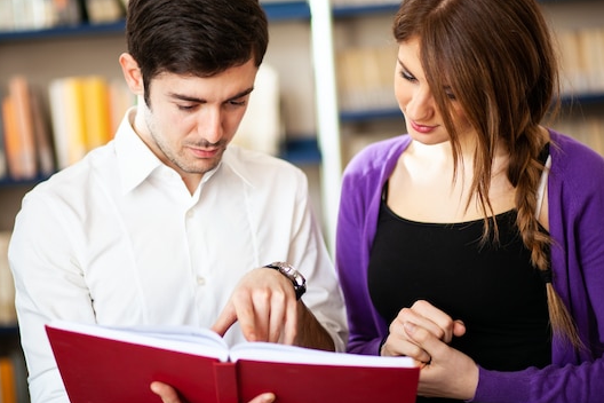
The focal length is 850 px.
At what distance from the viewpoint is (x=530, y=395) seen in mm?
1446

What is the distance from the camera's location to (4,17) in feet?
10.1

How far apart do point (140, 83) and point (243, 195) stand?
301mm

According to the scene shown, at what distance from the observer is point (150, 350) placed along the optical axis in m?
1.18

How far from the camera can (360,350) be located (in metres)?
1.66

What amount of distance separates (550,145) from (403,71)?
0.30 m

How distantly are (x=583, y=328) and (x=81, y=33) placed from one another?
7.31ft

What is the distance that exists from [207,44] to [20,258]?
51 cm

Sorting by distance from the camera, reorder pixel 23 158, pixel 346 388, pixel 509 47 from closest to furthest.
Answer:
pixel 346 388, pixel 509 47, pixel 23 158

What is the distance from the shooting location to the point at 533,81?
149cm

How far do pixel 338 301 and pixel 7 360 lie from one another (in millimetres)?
1919

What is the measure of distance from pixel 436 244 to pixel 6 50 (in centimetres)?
243

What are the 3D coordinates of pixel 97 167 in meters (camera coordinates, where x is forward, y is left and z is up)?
(1.60, 0.38, 0.06)

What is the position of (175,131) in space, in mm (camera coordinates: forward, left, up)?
(1510, 224, 125)

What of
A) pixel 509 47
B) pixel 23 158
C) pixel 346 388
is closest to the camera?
pixel 346 388

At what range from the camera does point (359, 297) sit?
1.71 m

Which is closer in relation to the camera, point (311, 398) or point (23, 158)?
point (311, 398)

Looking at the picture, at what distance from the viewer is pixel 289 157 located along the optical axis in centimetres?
318

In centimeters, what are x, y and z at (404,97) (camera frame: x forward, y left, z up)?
(153, -18, 19)

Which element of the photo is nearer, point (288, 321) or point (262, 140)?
point (288, 321)

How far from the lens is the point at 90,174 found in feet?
5.23

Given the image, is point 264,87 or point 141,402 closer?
point 141,402

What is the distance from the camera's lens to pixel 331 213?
322 centimetres
